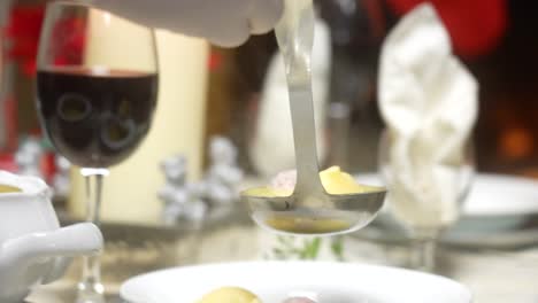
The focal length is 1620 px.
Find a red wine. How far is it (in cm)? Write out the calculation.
Location: (95, 113)
Edges: (38, 110), (152, 115)
Apparent span = √((152 - 38)² + (115 - 110)²) = 114 px
True span ≈ 8.2 cm
Depth = focal length × true span / apparent span = 1620 × 8.2 / 114 = 116.5 cm
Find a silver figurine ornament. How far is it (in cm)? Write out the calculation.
Location: (222, 173)
Edges: (220, 207), (223, 137)
Apparent span = √((223 - 220)² + (207 - 137)²) = 70 px
True span ≈ 6.2 cm
Depth = focal length × true span / apparent span = 1620 × 6.2 / 70 = 143.5 cm
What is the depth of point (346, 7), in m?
1.638
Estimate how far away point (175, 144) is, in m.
1.392
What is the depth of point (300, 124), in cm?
98.2
